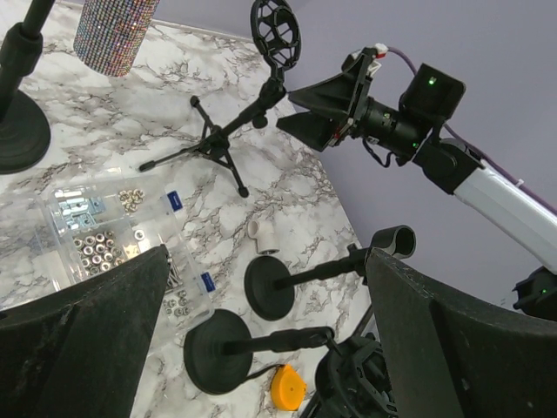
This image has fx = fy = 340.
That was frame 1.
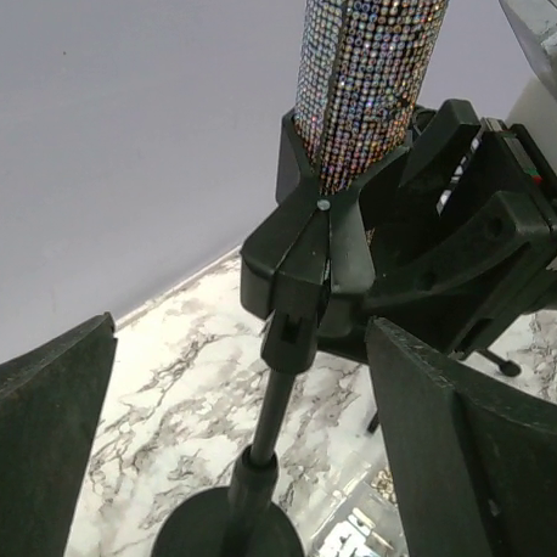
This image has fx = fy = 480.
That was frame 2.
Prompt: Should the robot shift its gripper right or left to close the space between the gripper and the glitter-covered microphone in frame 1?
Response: Left

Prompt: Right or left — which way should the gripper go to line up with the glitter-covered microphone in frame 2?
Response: Right

